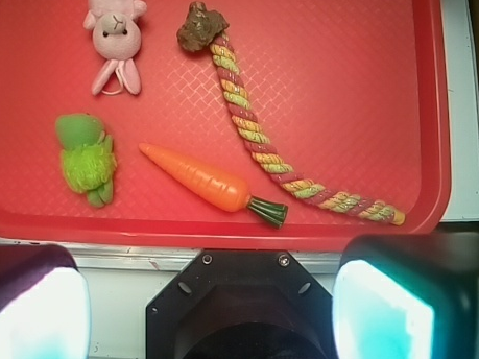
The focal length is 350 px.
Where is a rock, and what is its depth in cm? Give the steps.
Position in the image: (201, 27)
Endpoints: (179, 44), (213, 10)
Span in pixels = √((213 − 179)² + (44 − 10)²) = 48 px
Actual span ≈ 4.0 cm
Depth = focal length × actual span ÷ span in pixels = 350 × 4.0 ÷ 48 = 29.2 cm
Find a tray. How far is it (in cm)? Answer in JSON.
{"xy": [349, 15], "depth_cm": 31.5}
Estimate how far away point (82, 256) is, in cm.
31.3
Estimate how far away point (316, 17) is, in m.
0.316
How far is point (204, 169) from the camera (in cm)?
28.8
